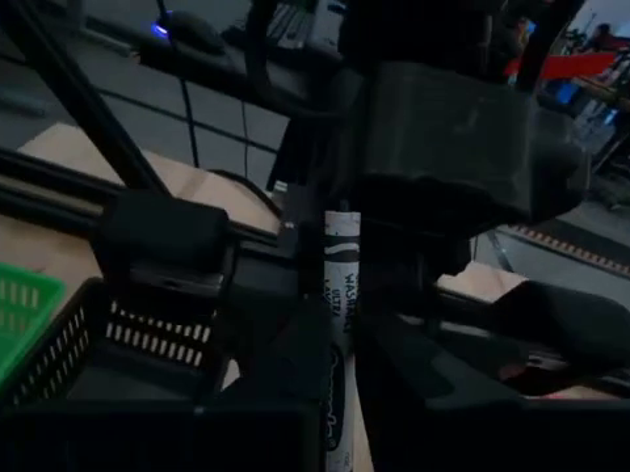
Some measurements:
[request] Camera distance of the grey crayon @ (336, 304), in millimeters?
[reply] about 100 mm
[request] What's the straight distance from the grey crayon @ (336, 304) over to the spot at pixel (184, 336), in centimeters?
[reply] about 24.2 cm
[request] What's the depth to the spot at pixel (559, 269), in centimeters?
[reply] about 270.9 cm
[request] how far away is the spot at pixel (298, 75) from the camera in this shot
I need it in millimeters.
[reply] about 790 mm
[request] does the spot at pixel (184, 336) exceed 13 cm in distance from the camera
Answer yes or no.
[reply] yes
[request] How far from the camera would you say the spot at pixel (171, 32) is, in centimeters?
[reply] about 70.1 cm
